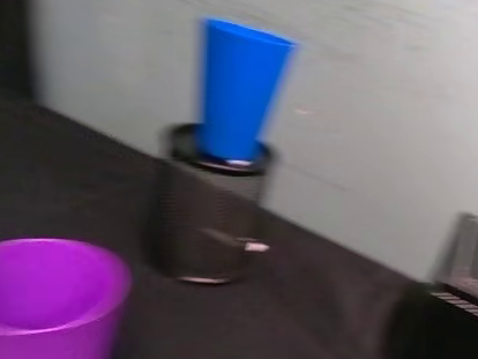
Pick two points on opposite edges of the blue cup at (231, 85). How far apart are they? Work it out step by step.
Physical size ≈ 9.4 cm
Opposite edges: (209, 153), (251, 27)
Apparent size = √((251 - 209)² + (153 - 27)²) = 133 px
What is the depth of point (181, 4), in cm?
74.2
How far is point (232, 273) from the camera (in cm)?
35.1
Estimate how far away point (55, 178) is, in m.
0.425
